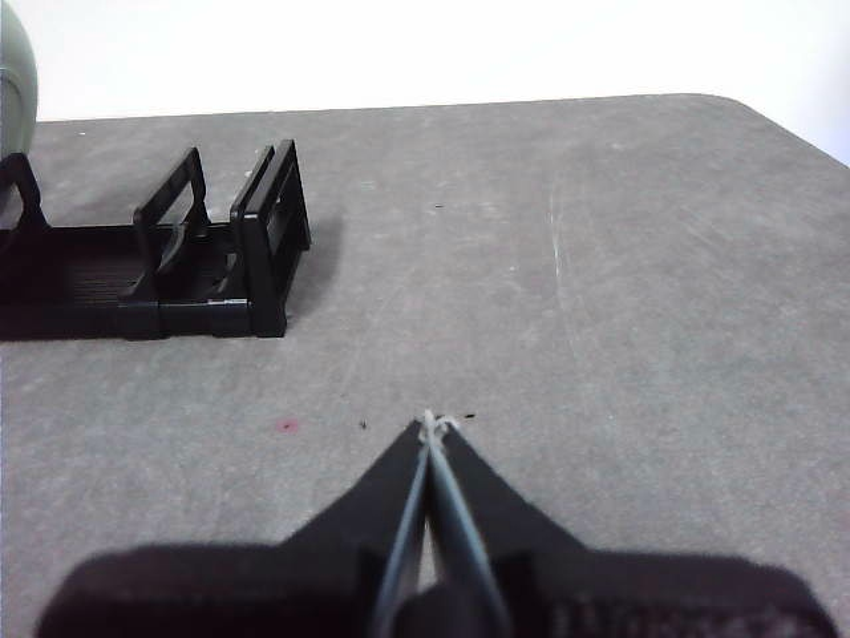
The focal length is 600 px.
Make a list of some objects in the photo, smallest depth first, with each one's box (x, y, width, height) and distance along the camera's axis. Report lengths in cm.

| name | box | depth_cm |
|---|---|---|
| pale green rounded object | [0, 1, 37, 156] | 35.5 |
| black plastic rack | [0, 140, 311, 199] | 37.8 |

